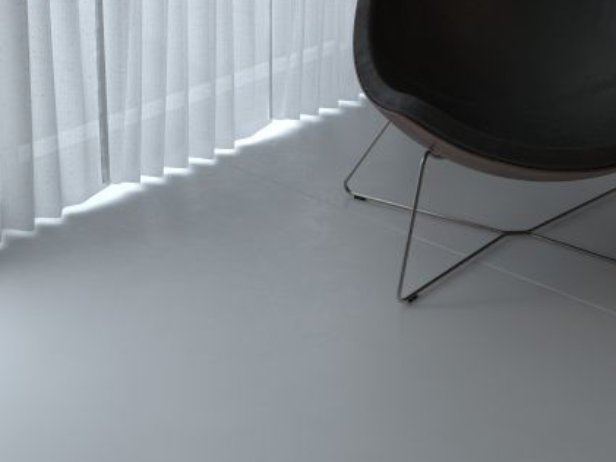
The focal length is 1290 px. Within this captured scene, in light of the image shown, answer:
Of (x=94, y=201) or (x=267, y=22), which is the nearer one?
(x=94, y=201)

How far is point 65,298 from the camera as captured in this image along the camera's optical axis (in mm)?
2848

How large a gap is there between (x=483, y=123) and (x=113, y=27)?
3.04 feet

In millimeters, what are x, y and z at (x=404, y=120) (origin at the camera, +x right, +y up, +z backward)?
(200, 227, -2674)

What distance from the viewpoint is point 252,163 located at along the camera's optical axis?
11.6 ft

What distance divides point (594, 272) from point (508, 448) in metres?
0.72

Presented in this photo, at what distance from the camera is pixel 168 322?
277cm

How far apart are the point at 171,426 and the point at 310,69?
5.16ft

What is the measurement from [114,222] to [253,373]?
2.46ft

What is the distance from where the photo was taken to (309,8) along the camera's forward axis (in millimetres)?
3687

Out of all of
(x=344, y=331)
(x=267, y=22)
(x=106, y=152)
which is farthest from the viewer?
(x=267, y=22)

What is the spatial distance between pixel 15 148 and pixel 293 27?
98cm

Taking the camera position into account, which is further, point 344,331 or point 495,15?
point 495,15

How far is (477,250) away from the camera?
3051mm

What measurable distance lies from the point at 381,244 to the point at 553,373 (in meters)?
0.62

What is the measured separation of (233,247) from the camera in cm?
308

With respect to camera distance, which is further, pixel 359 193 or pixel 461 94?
pixel 359 193

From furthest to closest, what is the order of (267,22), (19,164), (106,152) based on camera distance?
(267,22) > (106,152) > (19,164)

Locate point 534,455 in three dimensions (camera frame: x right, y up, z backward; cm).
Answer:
(40, -39, -238)

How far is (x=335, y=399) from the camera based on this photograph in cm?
252

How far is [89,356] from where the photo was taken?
2646mm

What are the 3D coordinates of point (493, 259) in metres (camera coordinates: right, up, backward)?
(0.43, -0.06, -3.04)

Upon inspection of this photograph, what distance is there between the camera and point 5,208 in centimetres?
310
